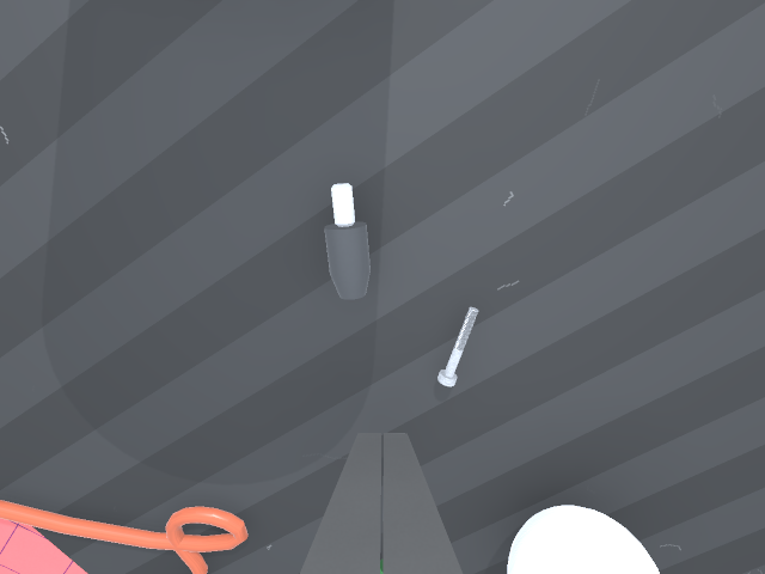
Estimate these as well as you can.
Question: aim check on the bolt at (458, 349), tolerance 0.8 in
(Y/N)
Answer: N

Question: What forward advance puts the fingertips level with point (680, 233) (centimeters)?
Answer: 1.0 cm more.

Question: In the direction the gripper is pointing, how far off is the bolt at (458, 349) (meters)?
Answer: 0.007 m forward.

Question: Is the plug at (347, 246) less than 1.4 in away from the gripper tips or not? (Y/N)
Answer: N

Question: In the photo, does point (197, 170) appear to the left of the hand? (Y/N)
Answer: Y

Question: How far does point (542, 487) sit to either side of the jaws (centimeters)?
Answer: Approximately 5.6 cm to the right.

